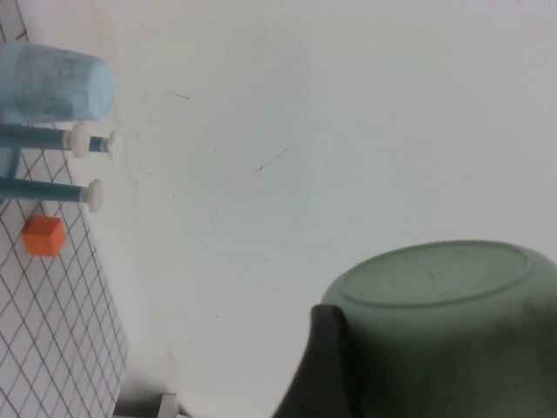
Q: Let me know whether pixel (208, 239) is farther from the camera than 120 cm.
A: No.
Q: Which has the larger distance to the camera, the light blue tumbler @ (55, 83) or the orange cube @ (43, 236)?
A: orange cube
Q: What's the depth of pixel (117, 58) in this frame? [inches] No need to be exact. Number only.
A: 25
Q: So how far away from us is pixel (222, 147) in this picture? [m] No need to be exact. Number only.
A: 0.71
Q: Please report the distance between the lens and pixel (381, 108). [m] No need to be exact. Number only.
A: 0.66
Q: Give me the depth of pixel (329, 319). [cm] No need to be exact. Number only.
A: 11
